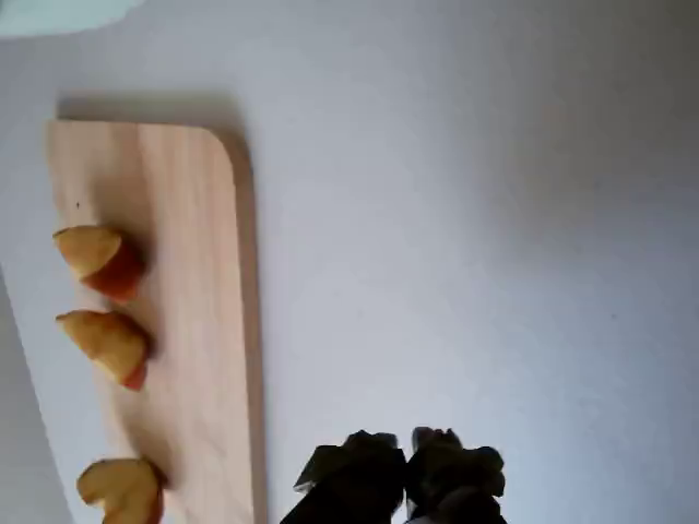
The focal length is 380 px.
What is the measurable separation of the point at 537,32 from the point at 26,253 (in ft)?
1.223

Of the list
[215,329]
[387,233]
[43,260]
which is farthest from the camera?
[43,260]

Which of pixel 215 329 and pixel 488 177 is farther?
pixel 215 329

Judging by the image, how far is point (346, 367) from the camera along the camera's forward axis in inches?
6.03

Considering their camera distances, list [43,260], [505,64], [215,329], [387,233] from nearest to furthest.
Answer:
[505,64]
[387,233]
[215,329]
[43,260]

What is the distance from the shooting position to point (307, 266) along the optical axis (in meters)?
0.150

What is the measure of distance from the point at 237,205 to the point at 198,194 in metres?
0.023

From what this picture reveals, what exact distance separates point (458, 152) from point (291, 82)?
0.204 feet

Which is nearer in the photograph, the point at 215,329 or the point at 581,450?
the point at 581,450

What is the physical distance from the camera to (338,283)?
143 millimetres

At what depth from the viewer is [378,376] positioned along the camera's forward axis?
5.73 inches

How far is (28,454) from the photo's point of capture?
42.9cm

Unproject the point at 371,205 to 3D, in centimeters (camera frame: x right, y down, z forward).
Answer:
(1.8, -2.7, 12.6)

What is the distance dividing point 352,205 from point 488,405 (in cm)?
8.0

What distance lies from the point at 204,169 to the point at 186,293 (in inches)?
2.60

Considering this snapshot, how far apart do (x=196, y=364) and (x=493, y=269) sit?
0.523ft

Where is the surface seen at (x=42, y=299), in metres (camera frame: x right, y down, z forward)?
(-0.238, 0.011, 0.327)

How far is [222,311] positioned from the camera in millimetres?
180

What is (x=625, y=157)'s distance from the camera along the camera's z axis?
0.289ft

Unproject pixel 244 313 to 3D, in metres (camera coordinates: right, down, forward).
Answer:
(-0.034, 0.012, 0.172)

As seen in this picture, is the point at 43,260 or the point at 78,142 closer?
the point at 78,142

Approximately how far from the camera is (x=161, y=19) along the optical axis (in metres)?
0.154

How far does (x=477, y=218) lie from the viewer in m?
0.110
